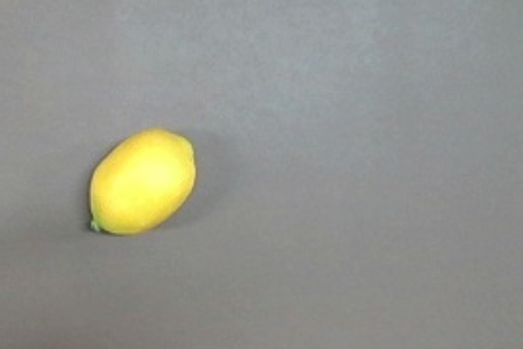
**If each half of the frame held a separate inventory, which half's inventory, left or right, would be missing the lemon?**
right

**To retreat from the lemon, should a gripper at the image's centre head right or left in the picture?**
right

